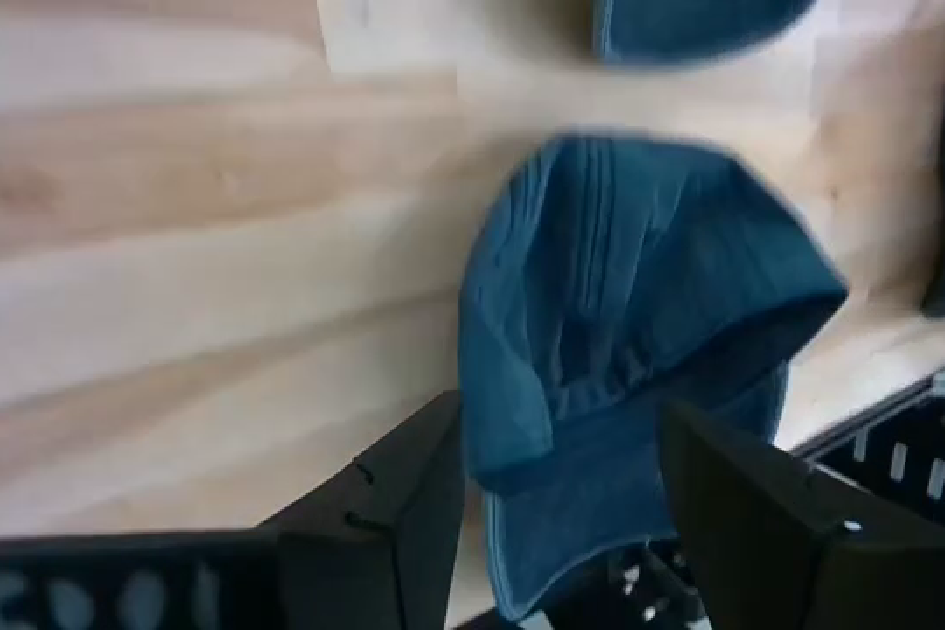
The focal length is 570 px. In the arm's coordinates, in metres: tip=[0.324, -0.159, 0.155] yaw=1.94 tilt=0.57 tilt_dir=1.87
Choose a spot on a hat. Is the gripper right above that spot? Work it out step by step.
Hat: at (655, 287)
Spot straight below the gripper: (342, 252)
Gap right in the picture ≈ 0.133 m
Gap up in the picture ≈ -0.029 m
Picture right, in the arm's axes = (cos(yaw), sin(yaw)) = (cos(1.94), sin(1.94)) = (-0.361, 0.933)
Picture up, in the arm's axes = (-sin(yaw), cos(yaw)) = (-0.933, -0.361)
Move = gap right × picture right + gap up × picture up = 0.133 × (-0.361, 0.933) + (-0.029) × (-0.933, -0.361) = (-0.021, 0.135) m
Target = tip + move = (0.324, -0.159) + (-0.021, 0.135) = (0.303, -0.024) m
Length of the move = √((-0.021)² + 0.135²) = 0.137 m
Lined up (within 0.02 m)? 0.137 ≥ 0.02, so no
